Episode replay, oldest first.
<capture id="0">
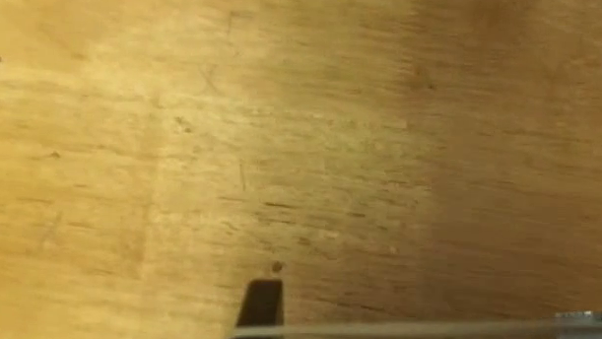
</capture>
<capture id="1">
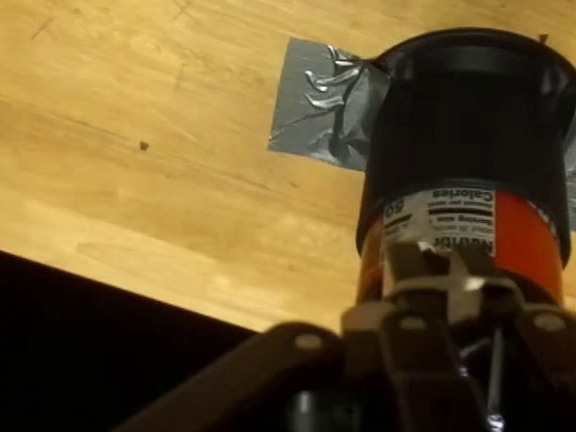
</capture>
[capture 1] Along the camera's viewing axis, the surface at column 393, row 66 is 29.4 cm out.
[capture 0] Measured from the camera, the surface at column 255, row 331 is 13.0 cm away.
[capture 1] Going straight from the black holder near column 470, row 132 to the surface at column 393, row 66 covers 5.2 cm.
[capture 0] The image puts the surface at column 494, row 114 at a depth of 28.1 cm.
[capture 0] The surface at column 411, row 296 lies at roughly 27.1 cm from the camera.
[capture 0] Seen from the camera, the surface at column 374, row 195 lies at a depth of 28.0 cm.
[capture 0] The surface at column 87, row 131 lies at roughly 29.4 cm from the camera.
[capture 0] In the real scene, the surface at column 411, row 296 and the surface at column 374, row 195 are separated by 4.1 cm, point to point.
